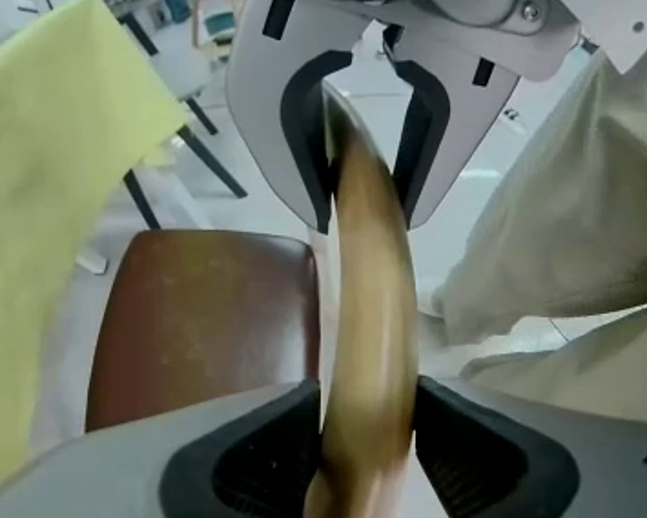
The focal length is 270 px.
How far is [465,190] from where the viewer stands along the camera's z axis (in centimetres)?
100.6

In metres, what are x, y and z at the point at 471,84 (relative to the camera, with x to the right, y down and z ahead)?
(0.047, -0.058, 0.073)

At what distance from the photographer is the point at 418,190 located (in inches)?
4.51

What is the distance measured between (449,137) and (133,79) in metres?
0.531

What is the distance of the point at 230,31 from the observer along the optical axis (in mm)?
1177

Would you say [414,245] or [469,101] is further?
[414,245]

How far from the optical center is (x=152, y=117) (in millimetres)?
439

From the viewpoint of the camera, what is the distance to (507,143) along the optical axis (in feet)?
3.608

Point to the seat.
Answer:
(194,325)

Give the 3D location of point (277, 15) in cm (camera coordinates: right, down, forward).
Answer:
(-1.6, -7.1, 6.5)

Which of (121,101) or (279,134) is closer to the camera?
(279,134)

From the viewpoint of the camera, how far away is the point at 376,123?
1210 millimetres

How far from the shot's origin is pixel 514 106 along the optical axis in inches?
47.42

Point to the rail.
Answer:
(369, 307)

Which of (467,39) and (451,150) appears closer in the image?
(467,39)

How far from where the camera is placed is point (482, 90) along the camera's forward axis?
7.4 centimetres

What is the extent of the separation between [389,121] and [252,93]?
132.4cm
